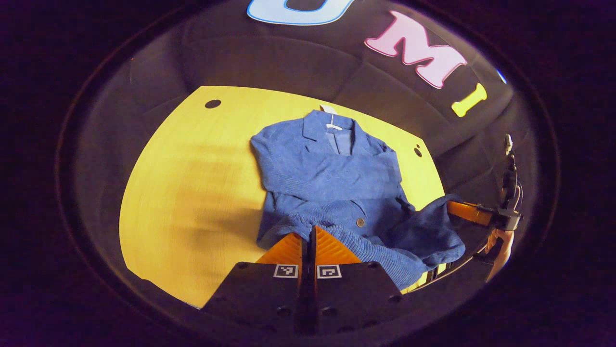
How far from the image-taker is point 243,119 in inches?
15.72

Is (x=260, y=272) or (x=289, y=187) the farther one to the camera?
(x=289, y=187)

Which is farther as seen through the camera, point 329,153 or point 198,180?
point 329,153

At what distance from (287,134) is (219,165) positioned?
0.200 metres

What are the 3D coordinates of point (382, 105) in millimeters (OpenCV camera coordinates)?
(313, -344, 529)

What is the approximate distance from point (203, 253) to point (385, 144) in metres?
0.627

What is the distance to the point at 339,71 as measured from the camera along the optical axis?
405 millimetres

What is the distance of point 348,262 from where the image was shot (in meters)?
0.084

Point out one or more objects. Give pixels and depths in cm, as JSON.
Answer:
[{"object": "collar", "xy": [332, 127], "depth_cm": 47.0}]

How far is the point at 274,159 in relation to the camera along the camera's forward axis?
322 millimetres

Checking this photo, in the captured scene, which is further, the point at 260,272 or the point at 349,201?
the point at 349,201

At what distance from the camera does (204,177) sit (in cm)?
28.0

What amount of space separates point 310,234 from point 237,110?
18.45 inches

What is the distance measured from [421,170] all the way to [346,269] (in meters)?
0.662

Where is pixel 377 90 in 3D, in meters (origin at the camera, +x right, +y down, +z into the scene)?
(0.264, -0.378, 0.459)

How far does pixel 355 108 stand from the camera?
0.576 metres

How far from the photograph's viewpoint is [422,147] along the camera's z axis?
63.3cm

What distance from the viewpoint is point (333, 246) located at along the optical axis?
107mm
